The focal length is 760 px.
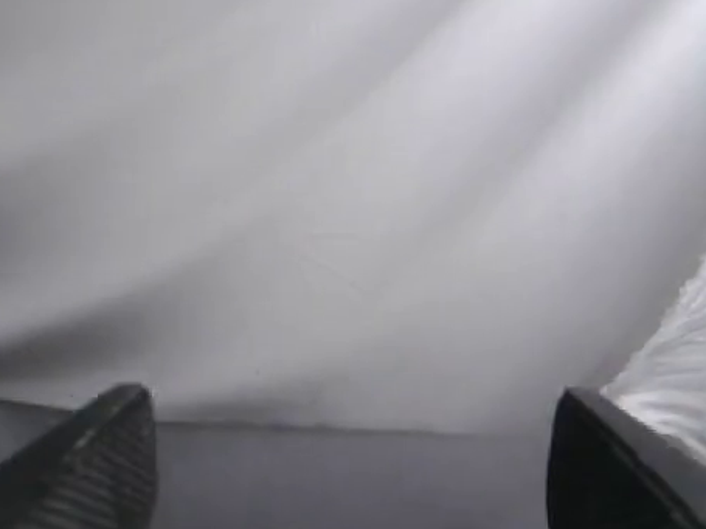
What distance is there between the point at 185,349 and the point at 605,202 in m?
0.516

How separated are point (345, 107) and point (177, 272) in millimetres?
284

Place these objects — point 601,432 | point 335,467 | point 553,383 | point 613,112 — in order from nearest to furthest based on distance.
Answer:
1. point 601,432
2. point 613,112
3. point 553,383
4. point 335,467

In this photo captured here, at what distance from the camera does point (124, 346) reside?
946 mm

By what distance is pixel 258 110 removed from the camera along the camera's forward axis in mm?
784

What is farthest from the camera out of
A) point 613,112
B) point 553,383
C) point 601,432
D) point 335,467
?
point 335,467

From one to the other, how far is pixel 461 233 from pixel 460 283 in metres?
0.052

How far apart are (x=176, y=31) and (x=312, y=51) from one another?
138mm

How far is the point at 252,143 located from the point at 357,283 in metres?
0.185

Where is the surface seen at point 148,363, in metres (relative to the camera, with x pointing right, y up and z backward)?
(-0.255, -0.124, -0.950)

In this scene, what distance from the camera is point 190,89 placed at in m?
0.787

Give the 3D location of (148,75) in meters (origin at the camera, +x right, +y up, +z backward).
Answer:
(-0.210, 0.194, -0.784)

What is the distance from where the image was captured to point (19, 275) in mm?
918

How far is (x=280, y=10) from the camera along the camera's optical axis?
0.736m

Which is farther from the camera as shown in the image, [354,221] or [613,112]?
[354,221]

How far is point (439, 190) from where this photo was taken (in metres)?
0.750

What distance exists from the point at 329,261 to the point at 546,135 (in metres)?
0.261

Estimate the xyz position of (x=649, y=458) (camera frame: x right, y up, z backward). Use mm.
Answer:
(36, -23, -93)

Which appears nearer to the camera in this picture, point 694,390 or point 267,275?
point 694,390

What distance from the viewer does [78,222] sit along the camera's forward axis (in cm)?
87.3

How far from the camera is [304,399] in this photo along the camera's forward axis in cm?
89.9

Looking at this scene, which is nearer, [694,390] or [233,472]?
[694,390]

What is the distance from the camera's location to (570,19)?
0.656 metres
